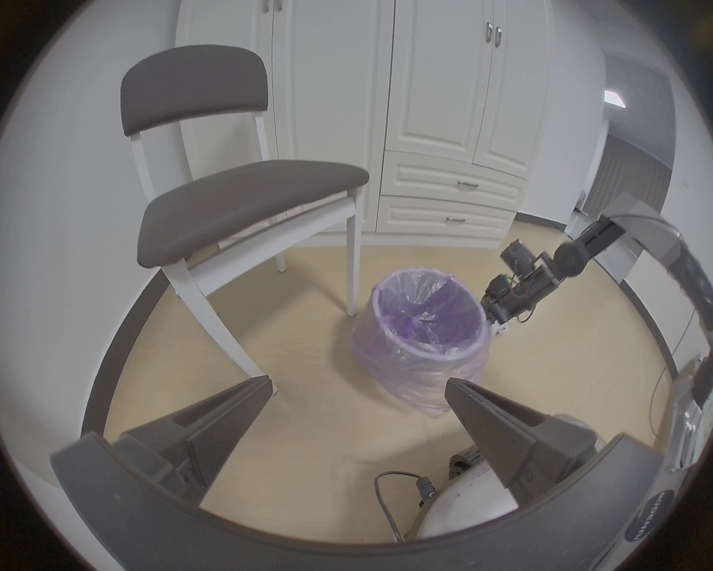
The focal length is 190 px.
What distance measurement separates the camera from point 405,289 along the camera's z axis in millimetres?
411

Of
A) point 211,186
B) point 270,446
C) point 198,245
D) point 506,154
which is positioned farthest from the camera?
point 506,154

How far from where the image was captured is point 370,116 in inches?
21.36

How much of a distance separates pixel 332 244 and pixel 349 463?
0.845 metres

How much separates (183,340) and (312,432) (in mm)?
531

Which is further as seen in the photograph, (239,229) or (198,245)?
(239,229)

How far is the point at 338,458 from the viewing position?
0.333m

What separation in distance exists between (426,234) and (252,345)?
2.922 ft

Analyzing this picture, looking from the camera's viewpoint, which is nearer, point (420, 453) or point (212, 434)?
point (212, 434)

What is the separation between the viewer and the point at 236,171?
0.355m

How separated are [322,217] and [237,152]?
0.605m

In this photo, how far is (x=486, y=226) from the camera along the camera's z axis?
0.891 meters

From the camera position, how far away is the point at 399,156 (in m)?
0.649

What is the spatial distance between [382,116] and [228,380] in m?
0.979

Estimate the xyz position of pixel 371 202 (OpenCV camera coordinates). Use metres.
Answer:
(0.067, -0.360, 0.780)

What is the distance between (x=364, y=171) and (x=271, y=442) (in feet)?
2.018

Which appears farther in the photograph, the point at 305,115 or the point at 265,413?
the point at 305,115

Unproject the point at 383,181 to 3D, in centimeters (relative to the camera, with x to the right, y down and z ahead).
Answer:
(11.4, -42.6, 72.1)

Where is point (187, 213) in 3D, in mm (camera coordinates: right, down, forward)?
(-202, -88, 177)

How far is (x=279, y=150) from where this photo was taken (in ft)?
1.945

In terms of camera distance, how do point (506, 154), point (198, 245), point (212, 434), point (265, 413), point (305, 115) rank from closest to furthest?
point (212, 434)
point (198, 245)
point (265, 413)
point (305, 115)
point (506, 154)

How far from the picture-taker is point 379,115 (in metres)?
0.541

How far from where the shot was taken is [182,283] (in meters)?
0.168
